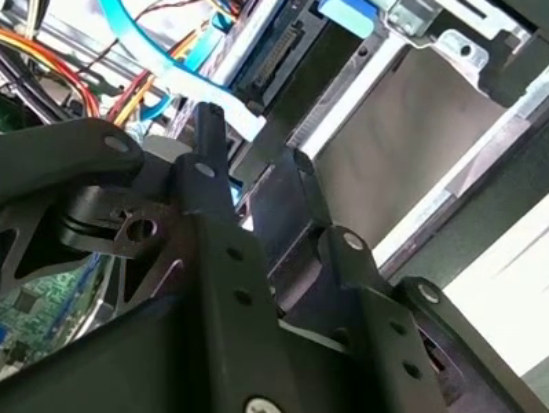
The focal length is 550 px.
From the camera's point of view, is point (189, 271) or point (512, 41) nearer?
point (189, 271)

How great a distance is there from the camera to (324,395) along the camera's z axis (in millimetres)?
84

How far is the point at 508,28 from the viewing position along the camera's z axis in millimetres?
156

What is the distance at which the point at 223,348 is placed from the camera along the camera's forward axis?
7.1 cm

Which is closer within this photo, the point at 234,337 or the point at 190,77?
the point at 234,337

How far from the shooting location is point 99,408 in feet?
0.205

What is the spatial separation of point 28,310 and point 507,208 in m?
0.356

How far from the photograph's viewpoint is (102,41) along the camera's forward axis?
0.316 m

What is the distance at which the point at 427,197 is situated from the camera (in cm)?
18.8

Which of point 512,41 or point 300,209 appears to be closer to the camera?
point 300,209

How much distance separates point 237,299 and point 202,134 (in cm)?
6.1

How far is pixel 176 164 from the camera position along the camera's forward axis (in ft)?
0.385

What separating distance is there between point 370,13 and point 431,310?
8.9 cm

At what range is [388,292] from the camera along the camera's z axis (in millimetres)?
121

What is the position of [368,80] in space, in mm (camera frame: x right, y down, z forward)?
(29, -40, 178)

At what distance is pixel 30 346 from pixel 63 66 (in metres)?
0.279

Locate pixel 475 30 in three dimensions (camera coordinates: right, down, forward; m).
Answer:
(0.058, -0.052, 0.166)

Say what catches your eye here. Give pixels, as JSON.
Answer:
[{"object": "flat blue cable", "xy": [124, 17]}]
